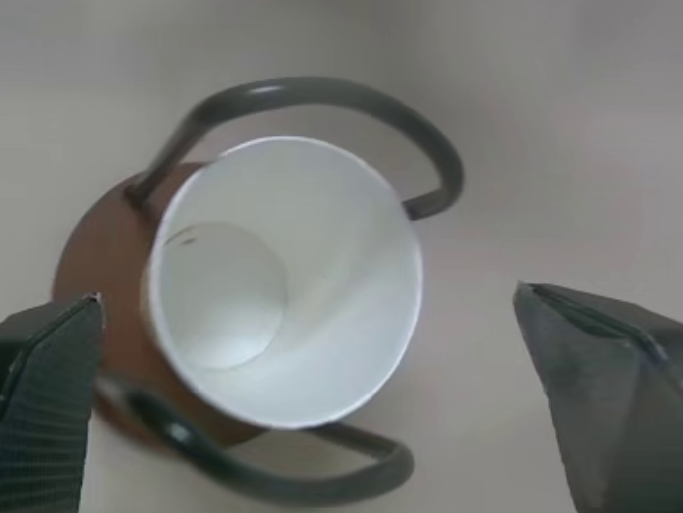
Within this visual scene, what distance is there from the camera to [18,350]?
0.229ft

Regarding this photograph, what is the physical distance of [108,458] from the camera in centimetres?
24.0

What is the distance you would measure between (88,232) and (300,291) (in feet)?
0.259

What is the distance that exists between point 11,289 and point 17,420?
0.190m

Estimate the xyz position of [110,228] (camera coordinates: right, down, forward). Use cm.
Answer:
(-8.3, -1.0, 24.6)

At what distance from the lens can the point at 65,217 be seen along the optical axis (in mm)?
244

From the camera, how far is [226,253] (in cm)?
26.4

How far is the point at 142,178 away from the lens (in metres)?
0.251

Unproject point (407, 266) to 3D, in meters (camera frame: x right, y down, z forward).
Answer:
(0.018, 0.003, 0.200)

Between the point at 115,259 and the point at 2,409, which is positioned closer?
the point at 2,409

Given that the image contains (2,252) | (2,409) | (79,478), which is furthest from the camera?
(2,252)

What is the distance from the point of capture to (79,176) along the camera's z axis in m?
0.248

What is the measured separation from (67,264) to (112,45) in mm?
87

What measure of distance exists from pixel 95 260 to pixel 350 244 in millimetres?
92

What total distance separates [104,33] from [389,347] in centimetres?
16.4

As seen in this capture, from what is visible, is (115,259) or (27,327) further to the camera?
(115,259)

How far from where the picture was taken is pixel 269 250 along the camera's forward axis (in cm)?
26.6

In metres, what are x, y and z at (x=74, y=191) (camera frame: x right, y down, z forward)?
(-0.097, -0.024, 0.247)

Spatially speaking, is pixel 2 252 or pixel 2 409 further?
pixel 2 252

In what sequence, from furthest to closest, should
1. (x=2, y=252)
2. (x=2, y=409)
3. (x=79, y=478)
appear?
(x=2, y=252) > (x=79, y=478) > (x=2, y=409)

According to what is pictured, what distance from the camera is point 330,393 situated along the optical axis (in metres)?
0.198

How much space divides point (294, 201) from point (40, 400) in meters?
0.155

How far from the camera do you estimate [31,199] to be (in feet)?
0.792
